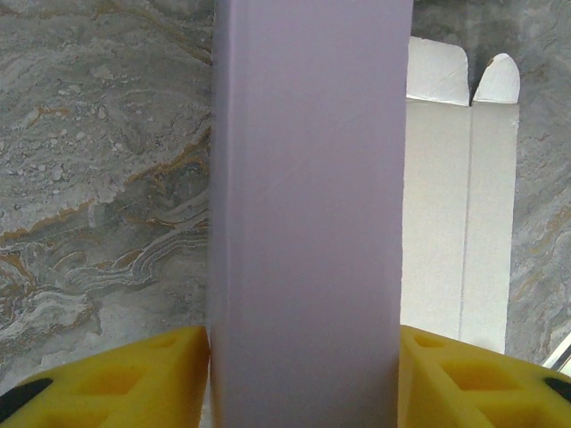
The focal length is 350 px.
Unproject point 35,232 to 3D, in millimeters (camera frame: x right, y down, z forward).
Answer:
(-130, 9, 176)

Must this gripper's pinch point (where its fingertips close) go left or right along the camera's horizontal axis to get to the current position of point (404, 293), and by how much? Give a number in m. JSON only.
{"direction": "right", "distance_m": 0.078}

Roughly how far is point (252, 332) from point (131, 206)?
0.147 meters

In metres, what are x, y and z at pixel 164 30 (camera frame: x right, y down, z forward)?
(-0.068, -0.100, 0.189)

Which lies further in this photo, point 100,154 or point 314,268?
point 100,154

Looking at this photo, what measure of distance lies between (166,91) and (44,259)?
0.109m

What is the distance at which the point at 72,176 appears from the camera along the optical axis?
0.180 meters

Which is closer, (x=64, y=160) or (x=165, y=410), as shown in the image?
(x=165, y=410)

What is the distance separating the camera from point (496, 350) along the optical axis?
26.9 cm

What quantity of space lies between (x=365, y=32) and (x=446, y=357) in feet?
0.226

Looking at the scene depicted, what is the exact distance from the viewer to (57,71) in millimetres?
176

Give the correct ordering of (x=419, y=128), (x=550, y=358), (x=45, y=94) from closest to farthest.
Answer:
(x=45, y=94) < (x=419, y=128) < (x=550, y=358)

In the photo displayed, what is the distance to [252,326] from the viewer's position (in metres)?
0.068

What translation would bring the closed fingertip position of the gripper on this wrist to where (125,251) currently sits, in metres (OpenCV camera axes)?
(-0.091, -0.015, 0.096)

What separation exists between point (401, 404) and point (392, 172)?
5.2 centimetres

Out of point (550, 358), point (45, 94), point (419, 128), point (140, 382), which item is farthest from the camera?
point (550, 358)

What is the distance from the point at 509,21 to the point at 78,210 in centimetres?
31.7

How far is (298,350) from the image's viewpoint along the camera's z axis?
0.070m

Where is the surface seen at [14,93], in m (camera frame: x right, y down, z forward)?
(-0.136, -0.060, 0.171)

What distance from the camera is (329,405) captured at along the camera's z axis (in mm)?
72

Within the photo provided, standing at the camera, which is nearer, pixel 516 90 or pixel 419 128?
pixel 419 128

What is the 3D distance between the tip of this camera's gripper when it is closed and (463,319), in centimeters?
21.3

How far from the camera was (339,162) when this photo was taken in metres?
0.072

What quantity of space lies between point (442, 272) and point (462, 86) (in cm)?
13.3

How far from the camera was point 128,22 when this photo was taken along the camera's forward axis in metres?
0.184

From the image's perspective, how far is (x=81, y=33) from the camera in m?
0.178

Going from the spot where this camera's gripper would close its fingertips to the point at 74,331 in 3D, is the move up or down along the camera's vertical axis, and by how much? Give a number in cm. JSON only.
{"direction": "down", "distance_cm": 2.7}
